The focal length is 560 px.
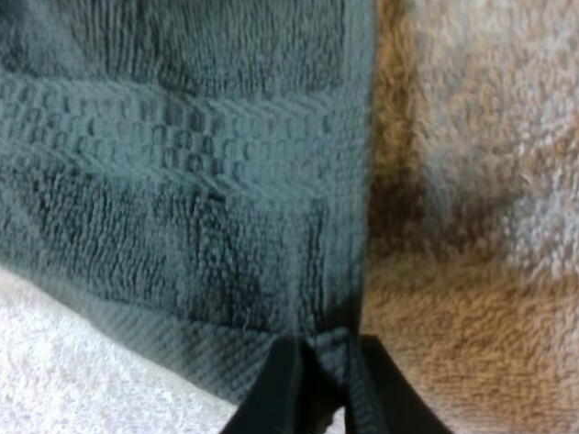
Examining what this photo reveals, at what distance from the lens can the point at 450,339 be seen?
15.3cm

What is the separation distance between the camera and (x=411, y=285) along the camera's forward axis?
154 mm

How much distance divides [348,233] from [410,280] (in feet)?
0.133

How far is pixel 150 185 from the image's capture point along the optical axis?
14.9 centimetres

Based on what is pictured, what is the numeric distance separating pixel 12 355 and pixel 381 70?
0.181 metres

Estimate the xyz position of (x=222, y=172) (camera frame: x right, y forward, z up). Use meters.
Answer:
(-0.017, 0.139, 0.011)

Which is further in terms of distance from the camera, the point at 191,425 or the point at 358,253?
the point at 191,425

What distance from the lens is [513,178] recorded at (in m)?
0.139

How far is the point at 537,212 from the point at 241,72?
3.17 inches

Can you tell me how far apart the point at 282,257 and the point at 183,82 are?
0.051 metres

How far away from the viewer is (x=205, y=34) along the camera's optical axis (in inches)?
5.37

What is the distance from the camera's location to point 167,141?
144mm

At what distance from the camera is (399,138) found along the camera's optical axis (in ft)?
0.478

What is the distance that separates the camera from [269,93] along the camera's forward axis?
13.1 cm

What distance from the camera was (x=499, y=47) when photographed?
134 mm

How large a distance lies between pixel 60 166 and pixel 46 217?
0.017 meters

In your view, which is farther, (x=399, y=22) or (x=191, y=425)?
(x=191, y=425)

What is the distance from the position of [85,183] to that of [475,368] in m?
0.120

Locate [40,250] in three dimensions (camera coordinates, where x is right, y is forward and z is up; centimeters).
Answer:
(-7.5, 17.1, -1.0)

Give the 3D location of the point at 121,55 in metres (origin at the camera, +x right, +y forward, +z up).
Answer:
(-0.043, 0.145, 0.041)
